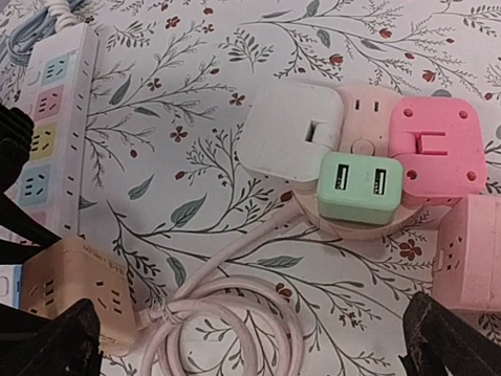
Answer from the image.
Which way does the pale pink plug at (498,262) slide in the picture if it's pulled away from the white power strip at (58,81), left or right?
right
Would the pale pink plug be on the left or right hand side of a person looking over the camera's shoulder?
right
Would a line sliding down from the top of the photo reach the white power strip before the beige cube socket?
yes
Pulled directly away from the camera, would the beige cube socket lead the way ahead of the white power strip?
no
To get the white power strip out of the picture by the shortest sideways route, do I slide it right or left?
left
